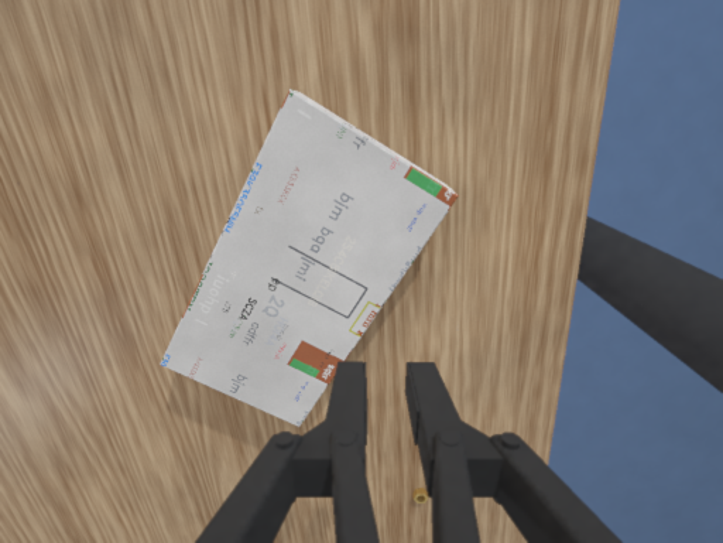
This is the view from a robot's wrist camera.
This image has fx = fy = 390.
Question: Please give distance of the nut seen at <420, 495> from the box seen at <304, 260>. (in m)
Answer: The segment joining the nut seen at <420, 495> and the box seen at <304, 260> has a length of 0.204 m.

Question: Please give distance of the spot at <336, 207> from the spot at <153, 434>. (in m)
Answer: The segment joining the spot at <336, 207> and the spot at <153, 434> has a length of 0.214 m.

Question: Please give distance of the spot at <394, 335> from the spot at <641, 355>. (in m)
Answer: The segment joining the spot at <394, 335> and the spot at <641, 355> has a length of 1.344 m.

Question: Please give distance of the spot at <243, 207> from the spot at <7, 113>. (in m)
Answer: The segment joining the spot at <243, 207> and the spot at <7, 113> has a length of 0.129 m.

